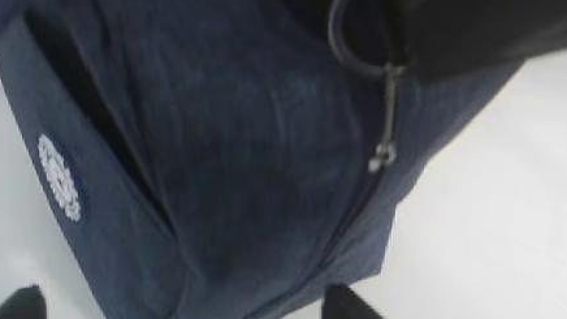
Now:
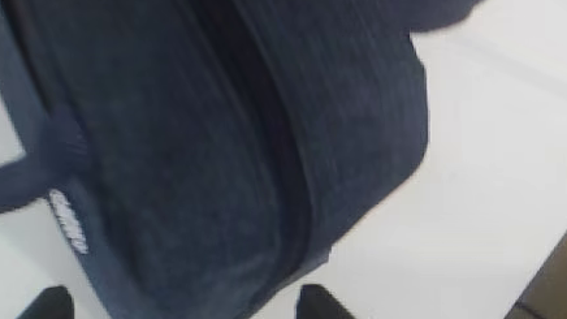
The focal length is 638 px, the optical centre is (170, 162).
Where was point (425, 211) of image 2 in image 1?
out of view
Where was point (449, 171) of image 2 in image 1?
out of view
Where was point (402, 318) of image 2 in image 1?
out of view
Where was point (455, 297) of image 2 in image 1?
out of view
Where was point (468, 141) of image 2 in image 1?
out of view
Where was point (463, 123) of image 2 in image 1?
[566, 257]
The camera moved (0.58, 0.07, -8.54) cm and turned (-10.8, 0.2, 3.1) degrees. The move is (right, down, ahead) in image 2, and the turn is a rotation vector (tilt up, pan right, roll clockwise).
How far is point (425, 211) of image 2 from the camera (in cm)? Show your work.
Match in image 1: out of view, so can't triangulate
Estimated depth ~ 36.7 cm
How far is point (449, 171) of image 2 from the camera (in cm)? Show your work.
Match in image 1: out of view, so can't triangulate
Estimated depth ~ 37.3 cm
